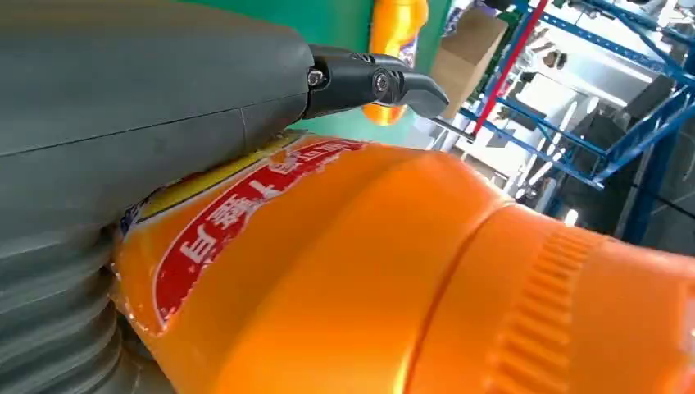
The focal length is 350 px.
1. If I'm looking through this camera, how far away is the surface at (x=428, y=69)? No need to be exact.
928 mm.
